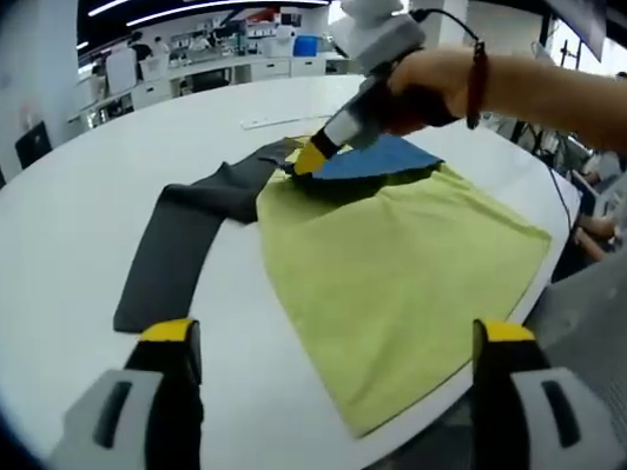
### How far away does the spot at <212, 84> sit from the point where this was shot, in m? A rough figure will do.
2.5m

### the camera and the charcoal sleeve at pixel <176, 243> more than 0.2m apart? Reply YES or NO.
YES

### How far is the charcoal sleeve at pixel <176, 243> to the spot at <437, 37>, in m? A rough figure will do.
4.7m

### Which is farther from the spot the photo was taken from, the spot at <434, 378> or the spot at <437, 37>?
the spot at <437, 37>

### If you stretched a string from the spot at <414, 166> straight to the spot at <515, 48>, how long would it be, in m? A rough figure will do.
5.0m

